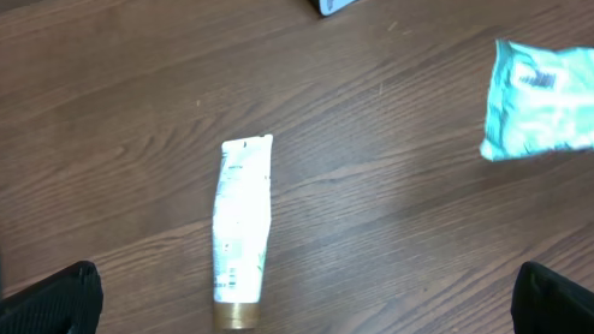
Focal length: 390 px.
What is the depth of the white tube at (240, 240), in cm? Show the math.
True size ≈ 21.3 cm
Opposite edges: (238, 329), (243, 140)
Size in pixels = √((243 - 238)² + (329 - 140)²) = 189 px
Depth = focal length × true size / size in pixels = 390 × 21.3 / 189 = 44.0 cm
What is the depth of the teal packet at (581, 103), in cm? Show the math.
True size ≈ 7.0 cm
Opposite edges: (581, 149), (583, 48)
Size in pixels = √((583 - 581)² + (149 - 48)²) = 101 px
Depth = focal length × true size / size in pixels = 390 × 7.0 / 101 = 27.0 cm
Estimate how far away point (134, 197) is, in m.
0.483
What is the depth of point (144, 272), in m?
0.458
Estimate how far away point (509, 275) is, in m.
0.453
